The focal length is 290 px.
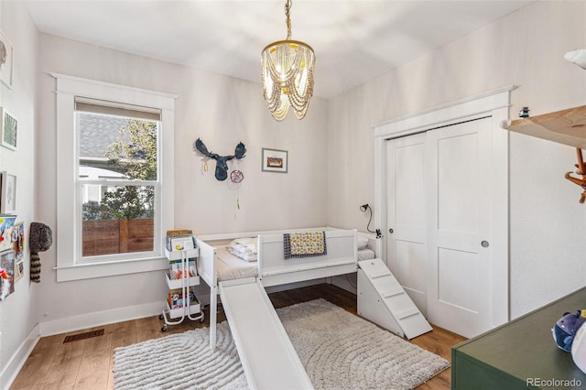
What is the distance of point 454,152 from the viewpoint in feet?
8.80

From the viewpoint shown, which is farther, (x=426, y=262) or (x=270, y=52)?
(x=426, y=262)

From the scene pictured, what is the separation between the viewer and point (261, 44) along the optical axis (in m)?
2.75

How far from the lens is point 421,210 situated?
2984mm

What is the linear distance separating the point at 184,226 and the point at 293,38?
2.22 m

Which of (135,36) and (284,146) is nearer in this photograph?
(135,36)

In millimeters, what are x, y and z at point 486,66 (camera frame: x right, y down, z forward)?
(1630, -1083, 2418)

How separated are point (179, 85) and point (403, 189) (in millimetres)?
2719

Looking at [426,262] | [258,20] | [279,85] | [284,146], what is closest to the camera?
[279,85]

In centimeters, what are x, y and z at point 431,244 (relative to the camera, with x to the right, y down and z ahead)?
(139, 50, 287)

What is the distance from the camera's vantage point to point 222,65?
125 inches

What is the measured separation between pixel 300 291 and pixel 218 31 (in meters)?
3.08

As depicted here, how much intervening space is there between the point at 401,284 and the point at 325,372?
1.53 m

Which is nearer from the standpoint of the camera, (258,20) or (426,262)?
(258,20)

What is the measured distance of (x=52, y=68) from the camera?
2.60 meters

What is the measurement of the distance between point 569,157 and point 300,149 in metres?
2.72

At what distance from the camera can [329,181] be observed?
4203 millimetres

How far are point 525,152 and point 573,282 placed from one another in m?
0.96

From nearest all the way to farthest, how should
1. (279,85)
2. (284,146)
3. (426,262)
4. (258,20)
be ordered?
(279,85) < (258,20) < (426,262) < (284,146)

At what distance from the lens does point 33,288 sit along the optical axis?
2.44 meters

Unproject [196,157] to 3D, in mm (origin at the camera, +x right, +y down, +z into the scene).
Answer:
(-1090, -429, 3240)

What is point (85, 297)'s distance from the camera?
2715 millimetres

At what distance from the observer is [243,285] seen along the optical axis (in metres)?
2.44
